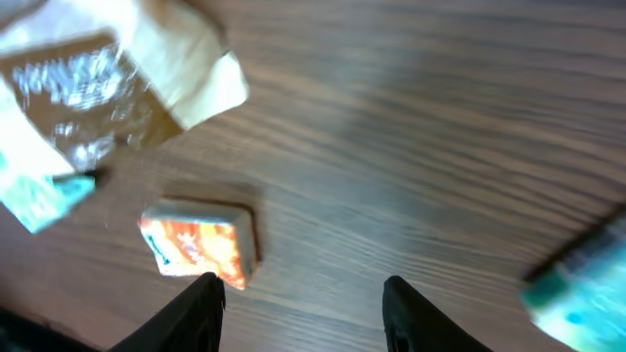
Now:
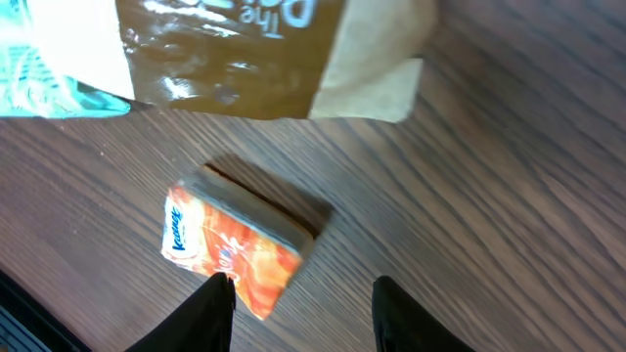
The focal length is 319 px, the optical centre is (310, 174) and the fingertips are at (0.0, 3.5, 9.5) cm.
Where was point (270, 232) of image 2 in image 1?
[207, 219]
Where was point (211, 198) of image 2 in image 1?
[165, 215]
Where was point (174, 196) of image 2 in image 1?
[142, 225]
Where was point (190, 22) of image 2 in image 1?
[66, 109]
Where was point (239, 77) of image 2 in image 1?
[117, 125]
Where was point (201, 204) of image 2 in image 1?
[159, 222]
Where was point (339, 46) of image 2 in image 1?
[151, 75]
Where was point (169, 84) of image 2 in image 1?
[86, 150]
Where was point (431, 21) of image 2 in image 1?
[208, 29]
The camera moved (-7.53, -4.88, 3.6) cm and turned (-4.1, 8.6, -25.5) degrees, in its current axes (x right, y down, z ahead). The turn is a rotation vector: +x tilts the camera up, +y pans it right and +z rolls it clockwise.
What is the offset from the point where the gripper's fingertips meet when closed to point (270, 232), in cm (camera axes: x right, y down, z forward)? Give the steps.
Same point in image 1: (207, 219)
Lens distortion: small
Corrected for the turn = (207, 219) rotated by (4.1, -8.6, 25.5) degrees = (148, 136)
Disparity in x = 148 - 270 = -122 px
Pixels from centre = 148 - 310 = -162 px
Depth = (focal length · move right - pixels from centre · move ahead) / disparity = (319 · (-7.53) - (-162) · 3.6) / (-122) = (-2402.07 - (-583.2)) / (-122) = -1818.87 / (-122) = 14.9 cm
Right of the camera = (x - centre x) · depth / focal length = (270 - 310) · 14.9 / 319 = -1.9 cm
Down from the camera = (y - centre y) · depth / focal length = (232 - 174) · 14.9 / 319 = 2.7 cm
Offset = (right, down, depth) - fingertips = (-1.9, 2.7, 14.9) - (0.0, 3.5, 9.5) = (-1.9, -0.8, 5.4) cm
Would closing now pinch that exact spot? no
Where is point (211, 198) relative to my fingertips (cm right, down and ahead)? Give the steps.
Same point in image 1: (165, 215)
Lens distortion: small
Corrected for the turn = (165, 215) rotated by (4.1, -8.6, 25.5) degrees = (105, 112)
Disparity in x = 105 - 211 = -106 px
Pixels from centre = 105 - 310 = -205 px
Depth = (focal length · move right - pixels from centre · move ahead) / disparity = (319 · (-7.53) - (-205) · 3.6) / (-106) = (-2402.07 - (-738)) / (-106) = -1664.07 / (-106) = 15.7 cm
Right of the camera = (x - centre x) · depth / focal length = (211 - 310) · 15.7 / 319 = -4.9 cm
Down from the camera = (y - centre y) · depth / focal length = (198 - 174) · 15.7 / 319 = 1.2 cm
Offset = (right, down, depth) - fingertips = (-4.9, 1.2, 15.7) - (0.0, 3.5, 9.5) = (-4.9, -2.3, 6.2) cm
Would closing now pinch that exact spot? no
